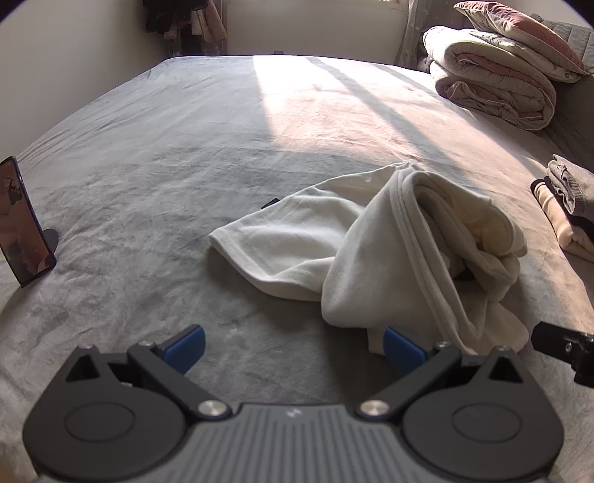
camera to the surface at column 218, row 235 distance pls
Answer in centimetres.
approx. 27.2 cm
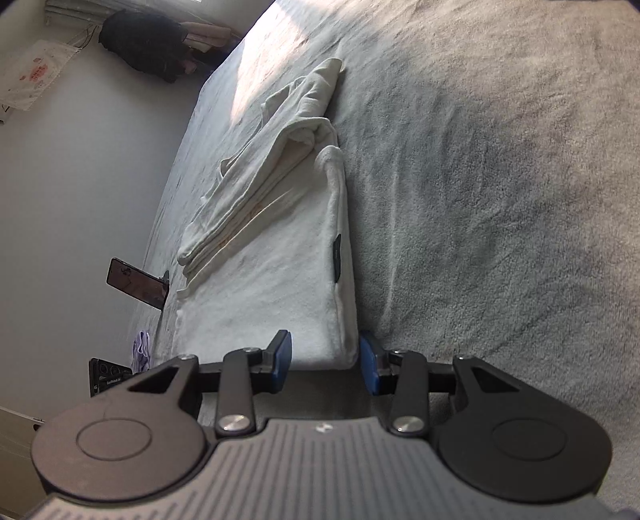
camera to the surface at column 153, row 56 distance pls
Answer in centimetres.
approx. 174.9 cm
